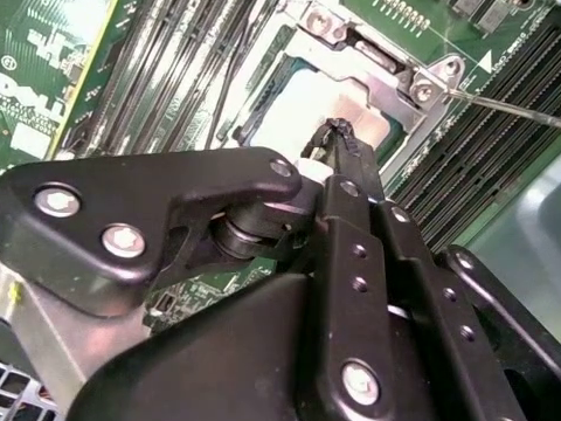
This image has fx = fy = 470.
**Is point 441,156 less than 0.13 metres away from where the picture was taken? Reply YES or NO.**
NO.

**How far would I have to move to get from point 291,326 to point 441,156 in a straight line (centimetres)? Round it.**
Roughly 13 centimetres in a straight line.

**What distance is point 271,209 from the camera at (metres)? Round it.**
Depth: 0.11 metres.

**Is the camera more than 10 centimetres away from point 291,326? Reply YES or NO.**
NO.

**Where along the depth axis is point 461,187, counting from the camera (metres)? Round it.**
0.19 metres.

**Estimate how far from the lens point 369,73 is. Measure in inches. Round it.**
Roughly 6 inches.

